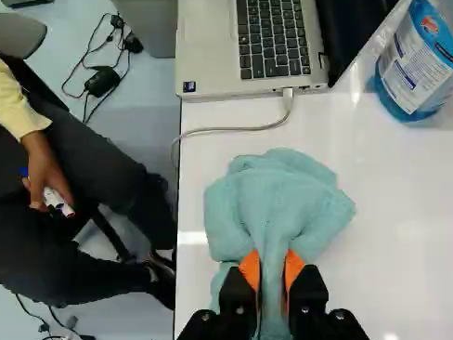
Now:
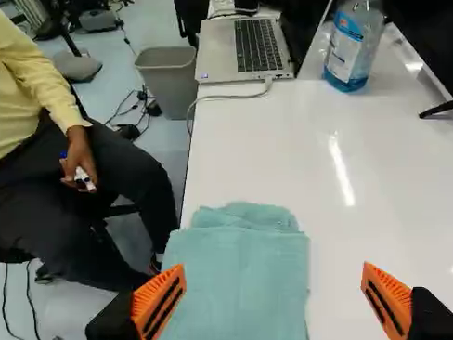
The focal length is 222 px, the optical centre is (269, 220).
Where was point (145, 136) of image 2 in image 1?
[126, 82]
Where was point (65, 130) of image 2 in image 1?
[18, 138]
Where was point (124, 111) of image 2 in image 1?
[98, 45]
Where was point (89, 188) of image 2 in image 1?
[65, 213]
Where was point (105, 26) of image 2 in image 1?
out of view
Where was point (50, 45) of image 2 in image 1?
out of view
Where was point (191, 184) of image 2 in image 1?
[184, 298]
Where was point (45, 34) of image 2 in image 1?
out of view
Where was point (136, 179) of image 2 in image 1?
[120, 193]
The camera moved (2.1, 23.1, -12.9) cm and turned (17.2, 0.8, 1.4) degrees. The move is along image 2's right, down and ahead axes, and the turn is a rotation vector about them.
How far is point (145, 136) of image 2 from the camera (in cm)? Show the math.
Same point in image 1: (126, 82)
Lens distortion: small
With the camera's turn undone = (126, 82) rotated by (-17.2, -0.8, -1.4) degrees = (137, 164)
Disparity in y = 164 - 136 = 28 px
Pixels from centre = 164 - 220 = -56 px
Depth = (focal length × move down - pixels from centre × move ahead) / disparity = (222 × 23.1 - (-56) × (-12.9)) / 28 = (5128.2 - 722.4) / 28 = 4405.8 / 28 = 157.3 cm
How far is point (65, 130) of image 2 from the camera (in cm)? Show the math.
Same point in image 1: (18, 138)
Lens distortion: too large to triangulate
Depth ≈ 60.4 cm
